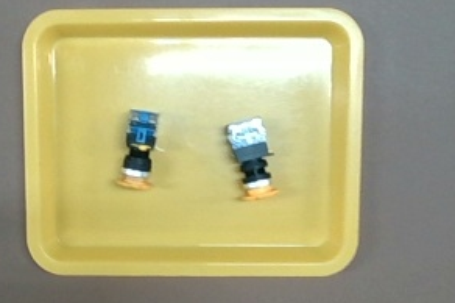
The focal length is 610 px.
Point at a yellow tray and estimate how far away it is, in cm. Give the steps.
Pixel: (41, 221)
Endpoints: (24, 142), (360, 142)
Size in the image = 360 - 24 = 336 px
True size ≈ 33.3 cm
Depth = focal length × true size / size in the image = 610 × 33.3 / 336 = 60.5 cm
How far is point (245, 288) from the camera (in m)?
0.637
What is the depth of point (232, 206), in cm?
63.0
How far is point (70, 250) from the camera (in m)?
0.632
